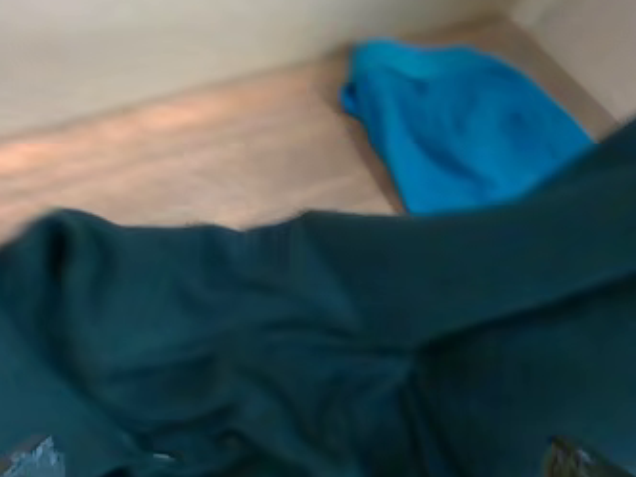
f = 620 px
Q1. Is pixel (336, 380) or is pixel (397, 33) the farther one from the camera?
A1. pixel (397, 33)

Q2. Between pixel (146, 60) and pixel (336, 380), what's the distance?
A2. 217 millimeters

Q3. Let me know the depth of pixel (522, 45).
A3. 672 millimeters

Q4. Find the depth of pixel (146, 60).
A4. 370 millimeters

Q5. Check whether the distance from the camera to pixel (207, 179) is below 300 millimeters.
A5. nope

